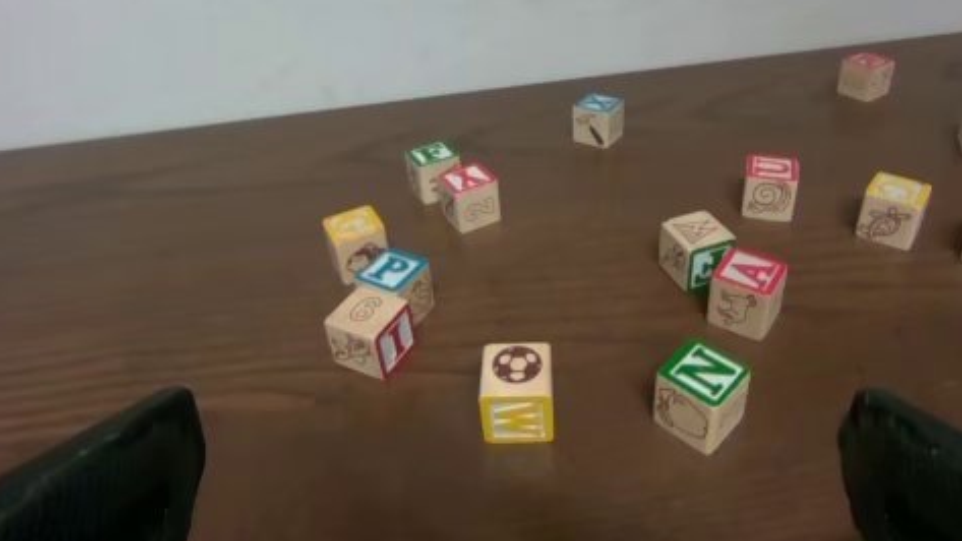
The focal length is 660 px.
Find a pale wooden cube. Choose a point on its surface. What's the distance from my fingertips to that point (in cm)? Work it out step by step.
Where the fingertips would meet: at (508, 425), depth ≈ 9.5 cm
Pale wooden cube: at (702, 381), depth ≈ 27.0 cm
Forward = object depth − fingertip depth = 27.0 − 9.5 = 17.5 cm
Right of the fingertips ≈ 7.8 cm
Down from the fingertips ≈ 4.4 cm
Total distance = √(forward² + right² + down²) = √(17.5² + 7.8² + 4.4²) = 19.7 cm
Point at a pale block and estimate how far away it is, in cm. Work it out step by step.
Location: (517, 397)
Edges: (513, 345), (517, 443)
Apparent span = √((517 − 513)² + (443 − 345)²) = 98 px
Actual span ≈ 4.1 cm
Depth = focal length × actual span / apparent span = 660 × 4.1 / 98 = 27.6 cm
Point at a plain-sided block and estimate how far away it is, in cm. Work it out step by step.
Location: (769, 171)
Edges: (767, 218), (774, 157)
Apparent span = √((774 − 767)² + (218 − 157)²) = 61 px
Actual span ≈ 3.8 cm
Depth = focal length × actual span / apparent span = 660 × 3.8 / 61 = 41.1 cm
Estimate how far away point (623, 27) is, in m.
0.613
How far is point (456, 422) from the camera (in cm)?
29.7
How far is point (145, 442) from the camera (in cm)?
8.3
